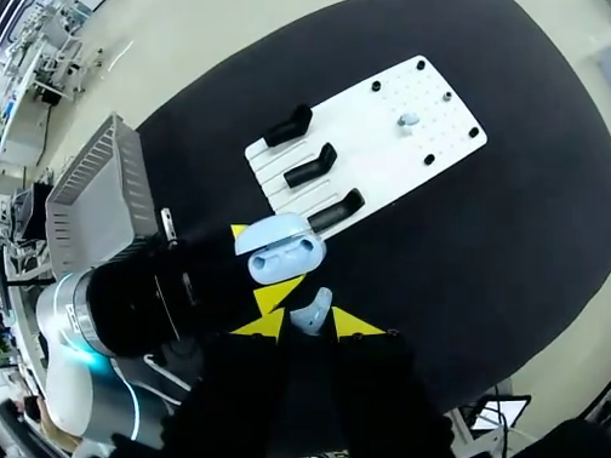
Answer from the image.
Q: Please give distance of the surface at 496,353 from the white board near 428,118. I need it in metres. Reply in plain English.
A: The direct distance between the surface at 496,353 and the white board near 428,118 works out to 0.341 meters.
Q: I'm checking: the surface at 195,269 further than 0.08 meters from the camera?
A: Yes
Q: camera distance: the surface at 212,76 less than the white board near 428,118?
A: No
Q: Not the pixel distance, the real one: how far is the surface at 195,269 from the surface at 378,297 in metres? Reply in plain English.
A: The Euclidean distance from the surface at 195,269 to the surface at 378,297 measures 0.210 meters.
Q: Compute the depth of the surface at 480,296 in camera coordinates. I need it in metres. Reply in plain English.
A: The distance between the lens and the surface at 480,296 is 0.265 meters.
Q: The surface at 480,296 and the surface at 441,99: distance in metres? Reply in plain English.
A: The distance separating the surface at 480,296 and the surface at 441,99 is roughly 0.266 meters.
